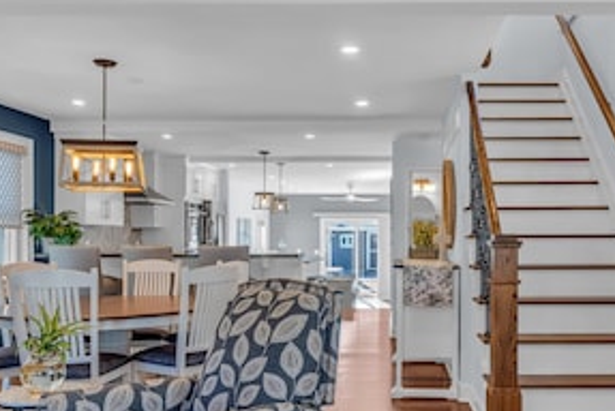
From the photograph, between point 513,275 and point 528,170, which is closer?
point 513,275

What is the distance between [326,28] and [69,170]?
2074mm

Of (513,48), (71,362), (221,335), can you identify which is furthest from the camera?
(513,48)

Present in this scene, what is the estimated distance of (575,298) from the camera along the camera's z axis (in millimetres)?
3885

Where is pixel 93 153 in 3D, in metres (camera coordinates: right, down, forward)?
(-1.45, -0.35, 4.78)

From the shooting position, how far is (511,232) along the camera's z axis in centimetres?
445

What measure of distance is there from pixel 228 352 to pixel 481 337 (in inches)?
72.7

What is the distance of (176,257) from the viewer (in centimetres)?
780

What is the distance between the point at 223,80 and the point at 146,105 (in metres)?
1.41

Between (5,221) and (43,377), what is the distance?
460cm

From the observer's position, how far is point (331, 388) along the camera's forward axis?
8.52 feet

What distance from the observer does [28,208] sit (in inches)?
284

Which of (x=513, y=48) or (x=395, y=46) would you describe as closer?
(x=395, y=46)

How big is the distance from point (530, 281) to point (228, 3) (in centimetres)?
249

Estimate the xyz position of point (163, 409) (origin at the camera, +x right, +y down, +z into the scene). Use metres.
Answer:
(-0.57, 0.85, 2.74)

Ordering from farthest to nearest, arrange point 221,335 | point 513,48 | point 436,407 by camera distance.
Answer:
1. point 513,48
2. point 436,407
3. point 221,335

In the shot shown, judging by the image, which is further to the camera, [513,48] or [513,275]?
[513,48]

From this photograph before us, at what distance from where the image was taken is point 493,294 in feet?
10.7

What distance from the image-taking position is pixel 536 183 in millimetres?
4737

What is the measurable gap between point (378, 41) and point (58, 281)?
7.90ft

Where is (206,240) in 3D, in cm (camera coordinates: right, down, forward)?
(-159, 61, 1103)

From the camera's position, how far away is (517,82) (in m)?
6.60

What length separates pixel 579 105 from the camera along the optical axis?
524cm
